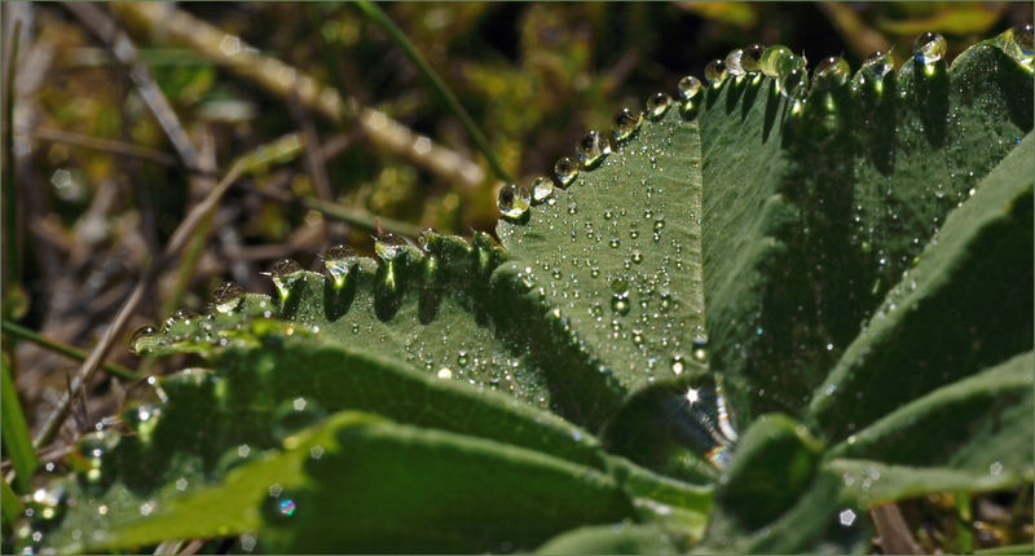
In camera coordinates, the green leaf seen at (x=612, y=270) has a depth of 14.3cm.
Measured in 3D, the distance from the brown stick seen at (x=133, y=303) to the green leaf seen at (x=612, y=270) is 9.0cm.
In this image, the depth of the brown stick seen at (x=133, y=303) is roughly 20.9cm.
